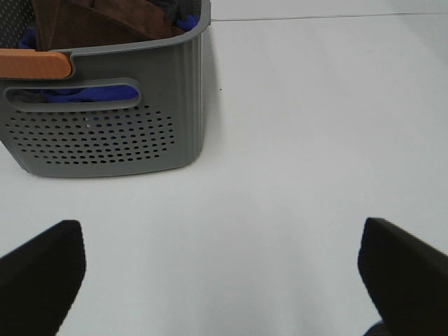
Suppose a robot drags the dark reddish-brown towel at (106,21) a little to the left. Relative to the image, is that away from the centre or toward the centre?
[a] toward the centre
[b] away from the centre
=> b
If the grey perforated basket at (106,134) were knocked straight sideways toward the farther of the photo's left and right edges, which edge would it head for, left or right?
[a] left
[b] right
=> b
